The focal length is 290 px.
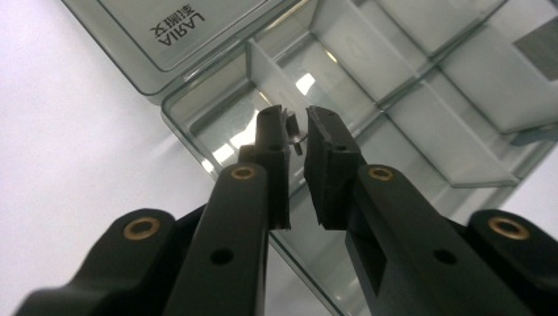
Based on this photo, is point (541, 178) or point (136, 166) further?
point (541, 178)

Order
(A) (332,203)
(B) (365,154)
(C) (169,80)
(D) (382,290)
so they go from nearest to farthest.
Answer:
(D) (382,290) → (A) (332,203) → (C) (169,80) → (B) (365,154)

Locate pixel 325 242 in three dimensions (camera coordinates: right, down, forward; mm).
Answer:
(25, 46, 156)

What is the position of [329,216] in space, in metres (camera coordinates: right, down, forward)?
(0.017, 0.019, 0.094)

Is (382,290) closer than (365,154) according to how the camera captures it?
Yes

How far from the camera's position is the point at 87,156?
0.497ft

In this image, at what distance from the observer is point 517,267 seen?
0.055 metres

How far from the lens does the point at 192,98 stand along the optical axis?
0.160 metres

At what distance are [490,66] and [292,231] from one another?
5.55 inches

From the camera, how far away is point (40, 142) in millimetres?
150

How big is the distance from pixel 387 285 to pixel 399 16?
0.170 m

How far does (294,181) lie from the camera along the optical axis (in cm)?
15.9

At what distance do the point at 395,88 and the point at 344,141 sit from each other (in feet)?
0.257

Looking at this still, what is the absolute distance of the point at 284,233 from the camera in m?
0.155

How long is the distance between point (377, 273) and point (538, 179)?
0.554 ft

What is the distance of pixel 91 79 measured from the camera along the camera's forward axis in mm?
158

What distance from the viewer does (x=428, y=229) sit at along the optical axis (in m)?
0.061
